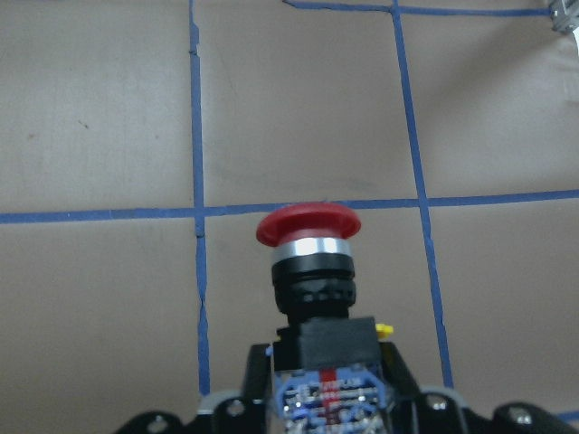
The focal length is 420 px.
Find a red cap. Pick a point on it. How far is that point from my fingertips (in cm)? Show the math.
Where the fingertips would meet: at (322, 368), depth ≈ 16.0 cm
Red cap: at (317, 219), depth ≈ 16.1 cm
Ahead = object depth − fingertip depth = 16.1 − 16.0 = 0.1 cm
Right of the fingertips ≈ -0.2 cm
Down from the fingertips ≈ -5.7 cm
Total distance = √(ahead² + right² + down²) = √(0.1² + (-0.2)² + (-5.7)²) = 5.7 cm
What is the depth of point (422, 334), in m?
0.430
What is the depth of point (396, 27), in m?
0.508
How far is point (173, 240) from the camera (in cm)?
41.5
